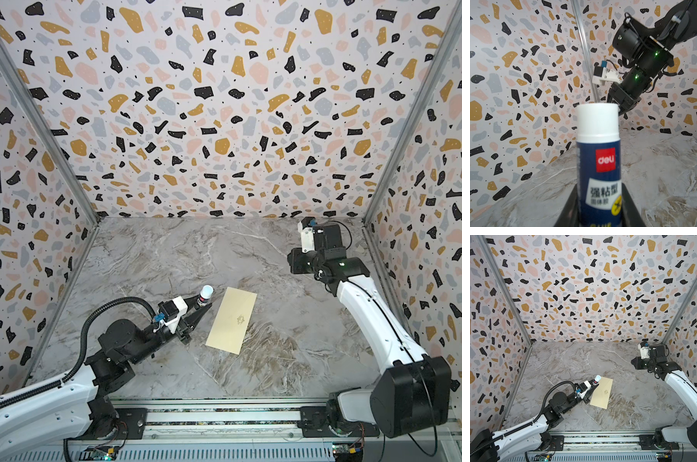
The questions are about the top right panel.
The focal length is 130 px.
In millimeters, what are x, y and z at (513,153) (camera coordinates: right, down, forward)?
(-298, 166, 599)

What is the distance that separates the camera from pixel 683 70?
527 mm

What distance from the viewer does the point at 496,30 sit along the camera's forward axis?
569mm

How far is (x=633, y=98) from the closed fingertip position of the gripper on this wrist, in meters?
0.25

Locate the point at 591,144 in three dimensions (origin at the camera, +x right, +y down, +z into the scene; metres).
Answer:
(0.004, 0.014, 0.062)

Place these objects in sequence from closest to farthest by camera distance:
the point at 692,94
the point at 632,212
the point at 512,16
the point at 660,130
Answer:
1. the point at 632,212
2. the point at 692,94
3. the point at 512,16
4. the point at 660,130

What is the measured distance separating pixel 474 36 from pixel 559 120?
0.44 meters

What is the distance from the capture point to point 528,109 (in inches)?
25.14

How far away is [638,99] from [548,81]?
517mm

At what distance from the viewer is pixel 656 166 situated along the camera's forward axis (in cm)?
42.5

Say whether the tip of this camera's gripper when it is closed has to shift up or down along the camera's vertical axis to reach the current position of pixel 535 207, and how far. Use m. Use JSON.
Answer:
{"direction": "down", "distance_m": 0.242}

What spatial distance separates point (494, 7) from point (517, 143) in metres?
0.51

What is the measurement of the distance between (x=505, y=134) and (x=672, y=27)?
64.5 cm

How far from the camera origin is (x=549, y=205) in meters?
0.43

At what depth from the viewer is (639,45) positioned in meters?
0.27

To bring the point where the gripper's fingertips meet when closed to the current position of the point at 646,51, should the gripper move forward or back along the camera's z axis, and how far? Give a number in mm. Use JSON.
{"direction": "forward", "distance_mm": 183}

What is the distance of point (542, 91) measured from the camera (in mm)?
681

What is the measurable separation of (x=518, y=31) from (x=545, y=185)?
62.1 cm

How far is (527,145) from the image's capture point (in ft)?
2.09

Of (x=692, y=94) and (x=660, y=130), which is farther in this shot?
(x=660, y=130)

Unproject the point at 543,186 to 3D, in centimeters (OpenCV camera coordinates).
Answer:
(-15.5, 27.4, 52.6)

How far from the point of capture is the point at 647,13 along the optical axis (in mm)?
573

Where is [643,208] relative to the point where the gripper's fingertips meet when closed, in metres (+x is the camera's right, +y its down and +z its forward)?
(0.151, 0.185, 0.223)

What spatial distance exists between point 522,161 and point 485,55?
0.42 metres

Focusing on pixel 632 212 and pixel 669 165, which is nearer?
pixel 632 212

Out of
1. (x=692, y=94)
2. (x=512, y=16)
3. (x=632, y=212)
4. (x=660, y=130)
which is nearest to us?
(x=632, y=212)

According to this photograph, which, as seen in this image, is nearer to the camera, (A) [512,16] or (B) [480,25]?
(B) [480,25]
